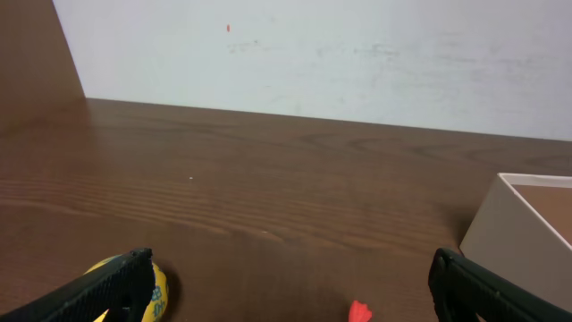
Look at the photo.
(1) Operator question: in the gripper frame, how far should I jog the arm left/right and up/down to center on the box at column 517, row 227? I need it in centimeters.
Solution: Right: 19.0 centimetres / down: 8.2 centimetres.
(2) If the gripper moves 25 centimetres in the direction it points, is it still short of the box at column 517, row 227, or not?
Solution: No.
